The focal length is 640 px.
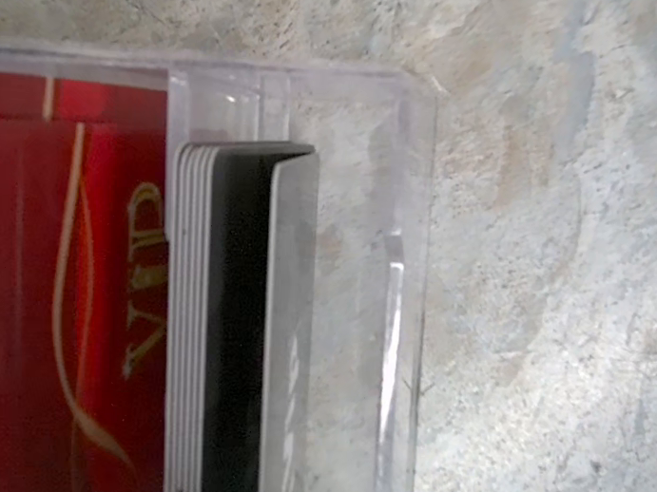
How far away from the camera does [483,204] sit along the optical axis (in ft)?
0.48

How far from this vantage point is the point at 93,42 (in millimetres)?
129

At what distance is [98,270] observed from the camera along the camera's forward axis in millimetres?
91

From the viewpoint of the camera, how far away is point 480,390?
155 millimetres

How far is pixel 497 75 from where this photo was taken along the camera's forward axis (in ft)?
0.47

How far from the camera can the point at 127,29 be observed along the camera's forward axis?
0.13m

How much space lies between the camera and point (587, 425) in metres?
0.16

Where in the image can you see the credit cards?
(29, 376)

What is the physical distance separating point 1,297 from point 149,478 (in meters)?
0.04

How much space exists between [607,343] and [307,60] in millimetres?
92

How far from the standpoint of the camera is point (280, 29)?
134mm

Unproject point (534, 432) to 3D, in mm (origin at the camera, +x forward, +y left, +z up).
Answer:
(158, -47, -40)

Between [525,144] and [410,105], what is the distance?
28 mm

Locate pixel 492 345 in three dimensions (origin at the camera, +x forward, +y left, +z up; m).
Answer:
(0.153, -0.036, -0.021)

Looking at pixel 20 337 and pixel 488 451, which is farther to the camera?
pixel 488 451

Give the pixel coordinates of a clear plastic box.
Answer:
(391, 198)

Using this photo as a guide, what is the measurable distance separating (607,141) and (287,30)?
75mm

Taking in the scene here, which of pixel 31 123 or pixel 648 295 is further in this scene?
pixel 648 295
